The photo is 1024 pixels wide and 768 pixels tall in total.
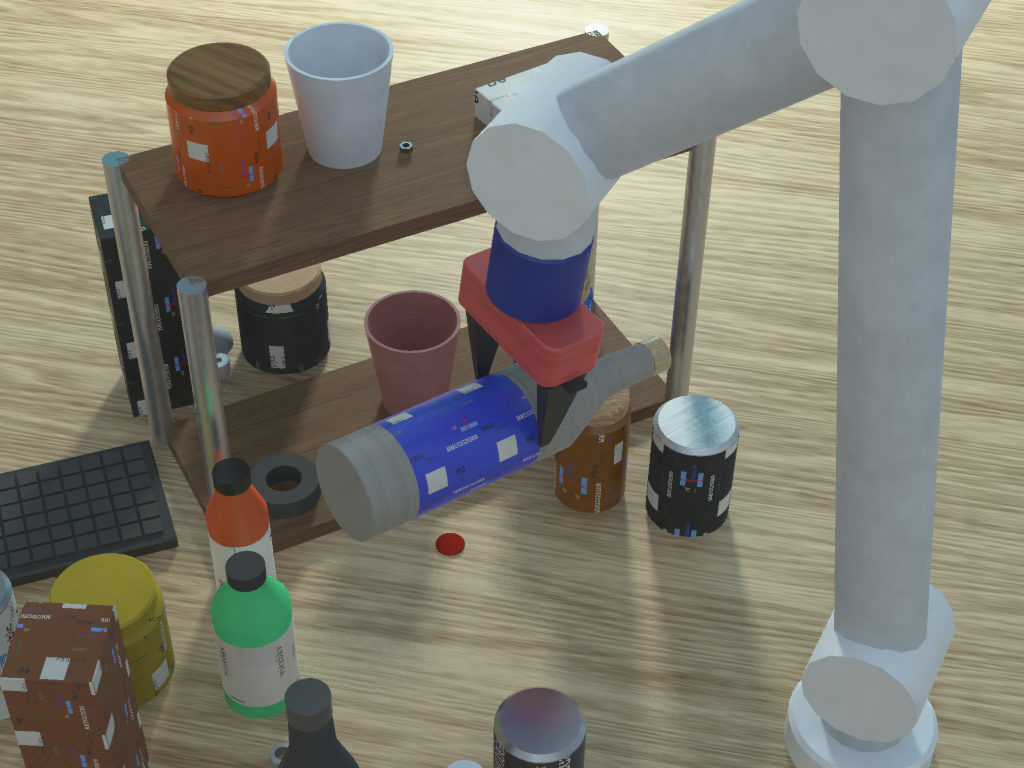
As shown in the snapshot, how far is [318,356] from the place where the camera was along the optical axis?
167.0cm

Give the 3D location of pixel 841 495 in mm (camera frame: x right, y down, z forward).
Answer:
(224, 76, 1170)

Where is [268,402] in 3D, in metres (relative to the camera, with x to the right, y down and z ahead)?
(-0.229, 0.017, 1.620)

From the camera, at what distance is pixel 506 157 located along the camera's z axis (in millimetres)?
1100

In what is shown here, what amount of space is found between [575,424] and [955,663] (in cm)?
39.2

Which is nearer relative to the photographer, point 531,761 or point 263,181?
point 531,761

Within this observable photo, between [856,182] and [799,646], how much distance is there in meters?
0.547

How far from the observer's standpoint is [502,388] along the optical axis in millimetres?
1286

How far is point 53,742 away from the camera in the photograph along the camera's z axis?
3.975 ft

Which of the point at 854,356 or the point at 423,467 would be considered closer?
the point at 854,356

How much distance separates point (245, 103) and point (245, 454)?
0.387 metres

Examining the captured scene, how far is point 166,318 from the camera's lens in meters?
1.560

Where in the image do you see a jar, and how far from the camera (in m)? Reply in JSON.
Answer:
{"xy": [285, 321], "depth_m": 1.618}

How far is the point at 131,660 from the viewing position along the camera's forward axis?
1.334 metres

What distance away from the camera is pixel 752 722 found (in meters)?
1.375

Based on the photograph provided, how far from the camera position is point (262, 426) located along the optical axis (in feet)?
5.236

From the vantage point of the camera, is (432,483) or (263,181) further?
(263,181)

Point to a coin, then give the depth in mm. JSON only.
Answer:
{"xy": [450, 544], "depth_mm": 1509}

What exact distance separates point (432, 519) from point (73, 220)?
589 millimetres
